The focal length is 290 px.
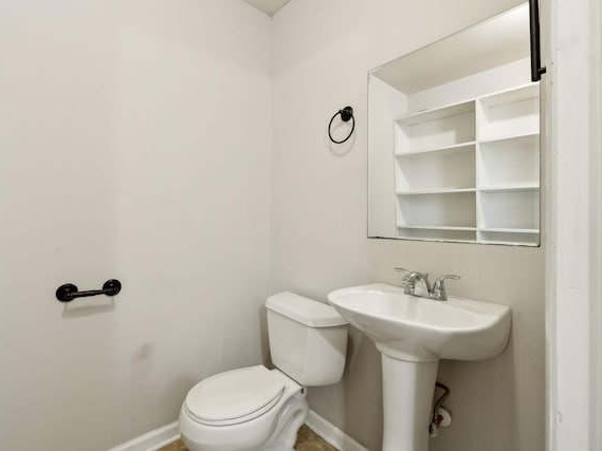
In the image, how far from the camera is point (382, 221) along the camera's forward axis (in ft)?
4.32

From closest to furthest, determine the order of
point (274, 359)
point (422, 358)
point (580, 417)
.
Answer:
1. point (580, 417)
2. point (422, 358)
3. point (274, 359)

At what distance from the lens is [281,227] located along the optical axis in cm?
179

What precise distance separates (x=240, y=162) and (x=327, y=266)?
792mm

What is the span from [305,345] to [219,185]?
95 centimetres

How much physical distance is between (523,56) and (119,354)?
1940mm

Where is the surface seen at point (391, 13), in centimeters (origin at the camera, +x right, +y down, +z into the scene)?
(38, -89, 125)

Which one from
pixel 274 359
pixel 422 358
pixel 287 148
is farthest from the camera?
pixel 287 148

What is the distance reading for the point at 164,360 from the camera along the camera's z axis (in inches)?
56.7

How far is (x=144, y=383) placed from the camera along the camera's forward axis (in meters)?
1.38

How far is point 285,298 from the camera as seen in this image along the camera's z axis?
153cm

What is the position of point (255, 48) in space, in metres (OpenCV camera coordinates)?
(-0.28, -1.09, 1.80)

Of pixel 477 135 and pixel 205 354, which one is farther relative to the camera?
pixel 205 354

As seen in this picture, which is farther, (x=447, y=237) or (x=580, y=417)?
(x=447, y=237)

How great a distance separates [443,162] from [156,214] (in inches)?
51.3

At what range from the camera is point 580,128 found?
304 millimetres

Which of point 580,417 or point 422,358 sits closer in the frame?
point 580,417

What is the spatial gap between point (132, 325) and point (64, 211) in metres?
0.58

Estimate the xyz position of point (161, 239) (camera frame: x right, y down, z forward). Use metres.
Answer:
(-0.69, 0.07, 1.43)

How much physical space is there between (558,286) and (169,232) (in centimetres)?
147

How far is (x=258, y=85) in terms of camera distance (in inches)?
71.5

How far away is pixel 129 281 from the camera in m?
1.34

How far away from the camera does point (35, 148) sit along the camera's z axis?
1.12 metres
